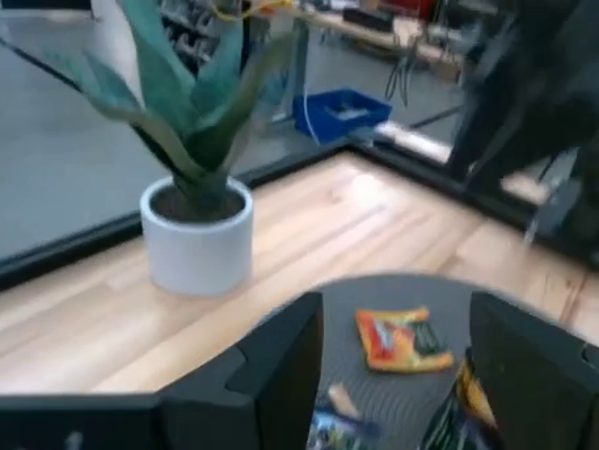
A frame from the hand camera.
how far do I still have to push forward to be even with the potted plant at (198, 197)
0.250 metres.
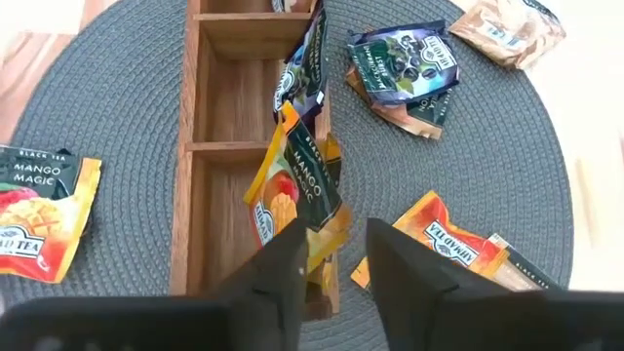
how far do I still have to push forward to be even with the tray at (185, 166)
0.054 metres.
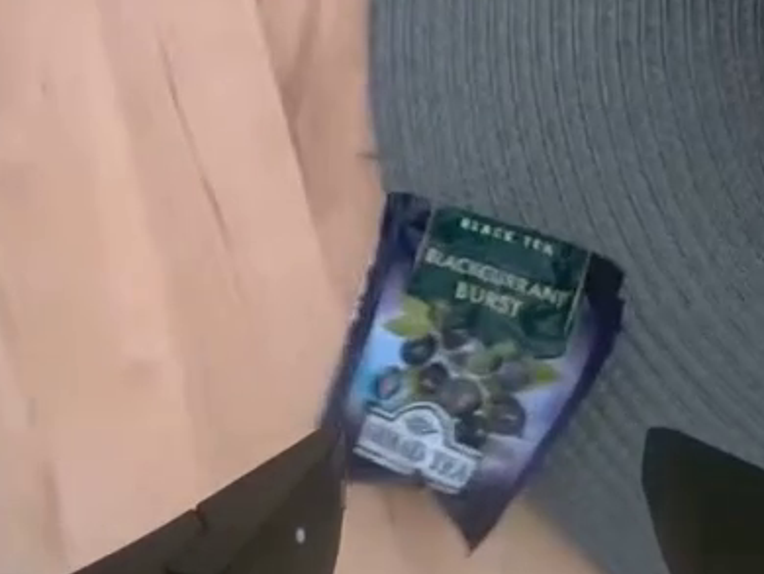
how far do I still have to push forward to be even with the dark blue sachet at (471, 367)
0.040 metres.
